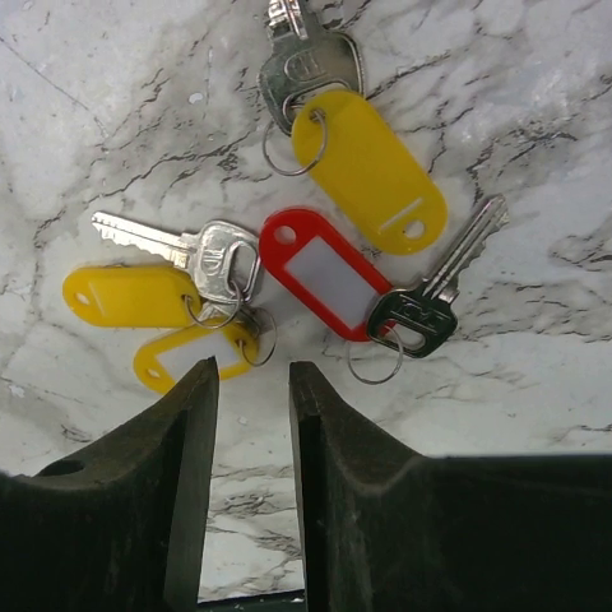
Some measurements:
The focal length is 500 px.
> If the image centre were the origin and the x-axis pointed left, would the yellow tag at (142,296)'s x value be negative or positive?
positive
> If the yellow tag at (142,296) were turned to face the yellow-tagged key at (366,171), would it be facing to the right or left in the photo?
right
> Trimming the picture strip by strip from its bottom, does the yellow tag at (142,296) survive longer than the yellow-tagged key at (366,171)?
no
